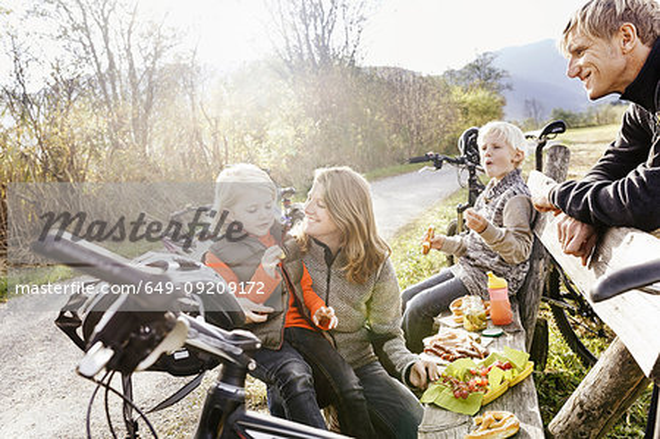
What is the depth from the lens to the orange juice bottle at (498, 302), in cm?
287.1
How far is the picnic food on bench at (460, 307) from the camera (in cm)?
310.3
